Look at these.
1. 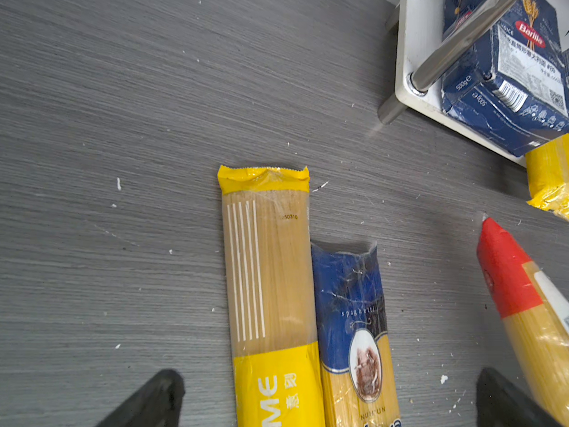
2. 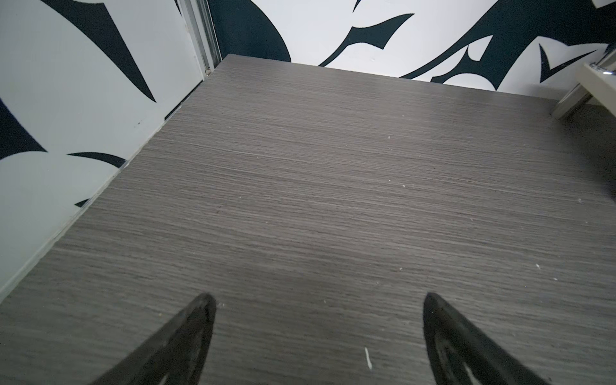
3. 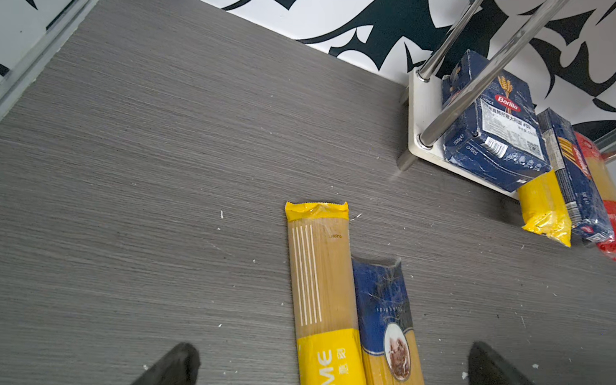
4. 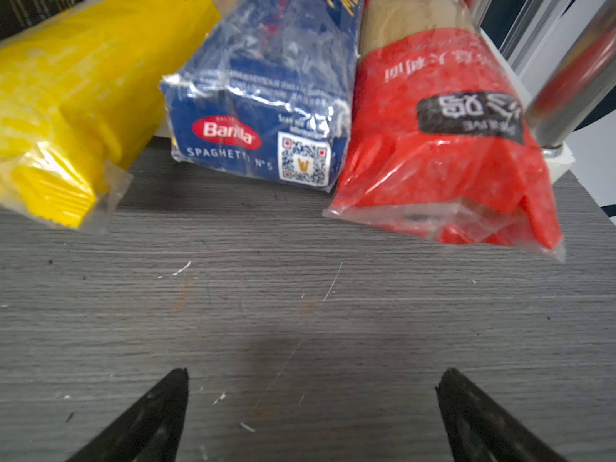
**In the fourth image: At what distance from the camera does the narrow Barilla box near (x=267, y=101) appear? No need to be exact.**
9 cm

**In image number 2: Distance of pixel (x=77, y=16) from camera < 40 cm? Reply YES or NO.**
YES

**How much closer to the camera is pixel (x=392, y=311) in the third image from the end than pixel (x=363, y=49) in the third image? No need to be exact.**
45 cm

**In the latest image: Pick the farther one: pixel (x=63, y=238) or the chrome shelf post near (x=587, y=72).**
Pixel (x=63, y=238)

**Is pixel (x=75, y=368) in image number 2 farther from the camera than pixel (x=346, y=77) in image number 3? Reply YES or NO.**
NO

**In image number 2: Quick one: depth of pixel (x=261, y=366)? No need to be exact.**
13 cm

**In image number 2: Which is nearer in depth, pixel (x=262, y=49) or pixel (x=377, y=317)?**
Pixel (x=377, y=317)

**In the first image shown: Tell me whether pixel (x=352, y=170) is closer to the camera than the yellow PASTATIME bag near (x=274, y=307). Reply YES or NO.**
NO

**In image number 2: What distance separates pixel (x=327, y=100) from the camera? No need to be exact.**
32 cm

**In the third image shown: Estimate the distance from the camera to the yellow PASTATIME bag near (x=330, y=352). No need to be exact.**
28 cm

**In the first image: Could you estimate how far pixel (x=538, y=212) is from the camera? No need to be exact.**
45 cm

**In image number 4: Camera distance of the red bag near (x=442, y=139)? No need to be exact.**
8 cm

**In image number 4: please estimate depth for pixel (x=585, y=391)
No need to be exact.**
13 cm

